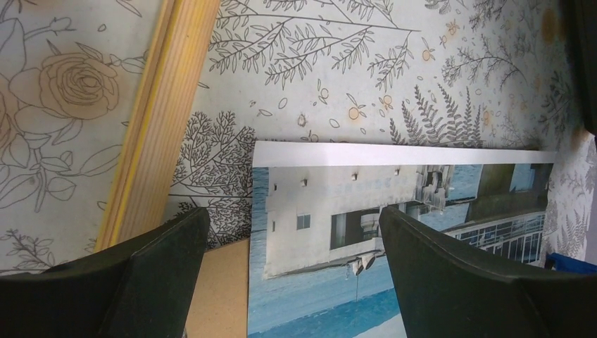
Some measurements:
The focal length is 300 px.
the printed building at pixel (326, 202) distance to camera - 19 cm.
the printed building at pixel (326, 202) side-to-side offset - 2 cm right.
